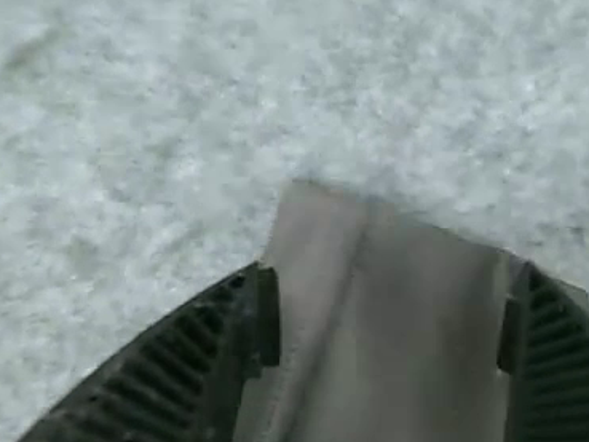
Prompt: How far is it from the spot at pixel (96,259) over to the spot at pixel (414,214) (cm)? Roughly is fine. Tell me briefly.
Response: About 7 cm apart.

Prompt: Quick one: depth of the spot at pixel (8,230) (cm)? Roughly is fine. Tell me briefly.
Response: Roughly 15 cm.

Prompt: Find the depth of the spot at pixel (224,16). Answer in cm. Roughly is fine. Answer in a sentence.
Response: It's about 14 cm away.

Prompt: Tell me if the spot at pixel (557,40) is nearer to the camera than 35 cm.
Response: Yes

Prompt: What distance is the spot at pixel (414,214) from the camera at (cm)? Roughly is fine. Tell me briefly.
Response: 15 cm from the camera.

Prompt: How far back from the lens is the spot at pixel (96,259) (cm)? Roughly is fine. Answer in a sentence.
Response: It's 16 cm away.

